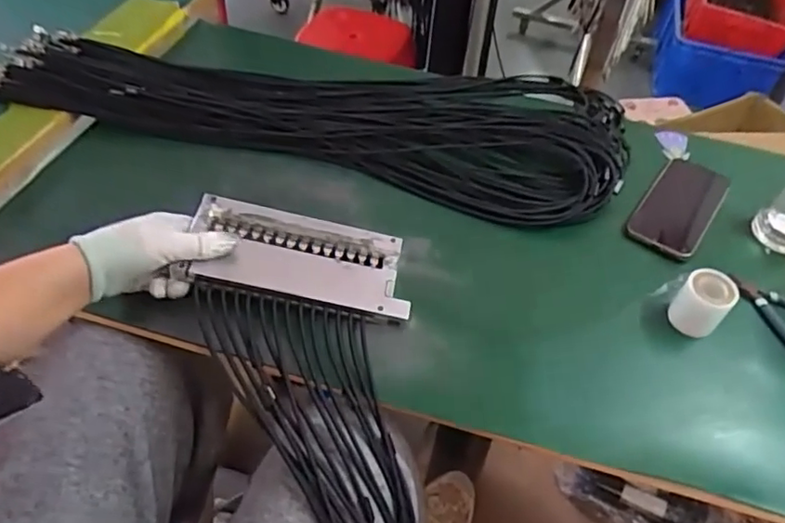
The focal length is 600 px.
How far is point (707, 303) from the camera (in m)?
0.58
